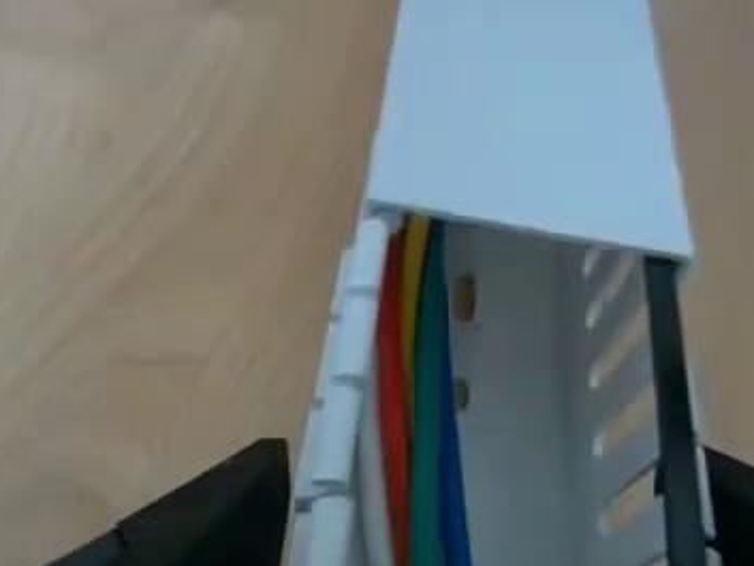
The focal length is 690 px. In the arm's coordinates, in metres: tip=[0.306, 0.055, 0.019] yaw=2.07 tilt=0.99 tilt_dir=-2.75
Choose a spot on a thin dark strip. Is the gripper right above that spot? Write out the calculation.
Thin dark strip: pixel (665, 451)
Spot straight below the gripper: (460, 515)
Error right in the image ~ 0.018 m
Error up in the image ~ -0.007 m (measured parallel to the ground, though from here the point appears above the landing spot)
Image right, in the arm's axes = (cos(yaw), sin(yaw)) = (cos(2.07), sin(2.07)) = (-0.479, 0.878)
Image up, in the arm's axes = (-sin(yaw), cos(yaw)) = (-0.878, -0.479)
Move = error right * image right + error up * image up = 0.018 * (-0.479, 0.878) + (-0.007) * (-0.878, -0.479) = (-0.002, 0.019) m
Goal = tip + move = (0.306, 0.055) + (-0.002, 0.019) = (0.304, 0.074) m
Distance to move = sqrt((-0.002)**2 + 0.019**2) = 0.019 m
Lined up (within 0.02 m)? 0.019 < 0.02, so yes
